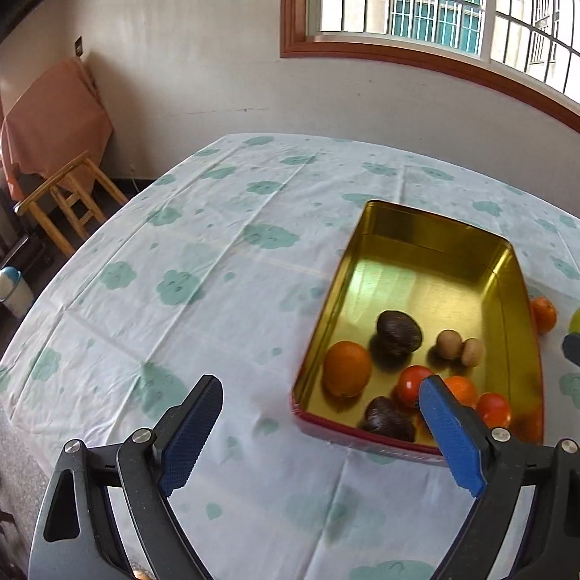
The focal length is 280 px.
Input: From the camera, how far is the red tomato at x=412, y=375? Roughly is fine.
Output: Roughly 181 millimetres
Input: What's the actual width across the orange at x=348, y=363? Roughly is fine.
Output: Roughly 34 millimetres
